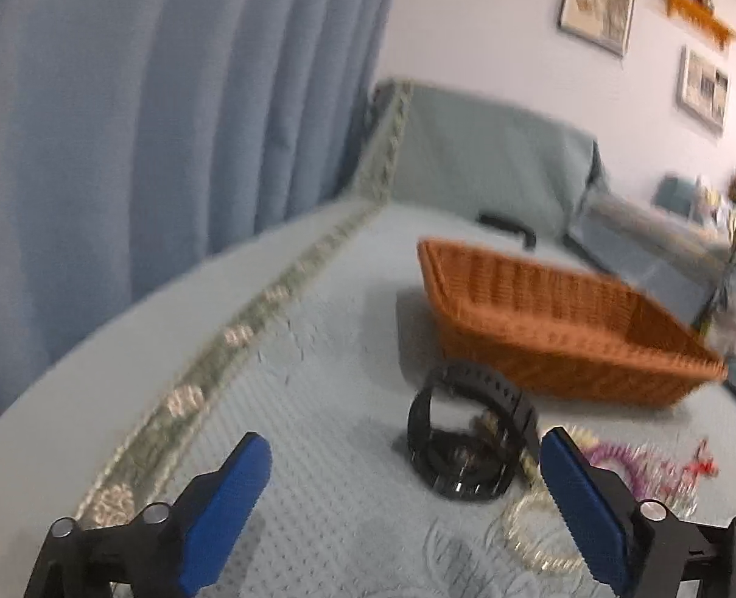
Which has the lower depth value, the spot at (469, 159) or the spot at (375, 268)? Tell me briefly.
Answer:
The spot at (375, 268), by the look of it.
Depth of the black watch at (468, 450) from the viewer? Round it. Tell me briefly.
Answer:
I'd say 0.18 meters.
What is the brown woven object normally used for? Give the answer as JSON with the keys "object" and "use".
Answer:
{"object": "basket", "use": "holding or storing small items"}
From the viewpoint of this shot, is the spot at (615, 436) under 0.1 meters away?
Answer:
no
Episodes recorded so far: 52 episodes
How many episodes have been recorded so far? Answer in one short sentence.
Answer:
So far, 52 episodes have been recorded.
distance camera the spot at (142, 203)
Round it. Tell me briefly.
Answer:
Its depth is about 0.39 meters.
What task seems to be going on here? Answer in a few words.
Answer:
Tidying up small accessories
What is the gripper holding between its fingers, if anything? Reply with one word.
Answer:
Nothing
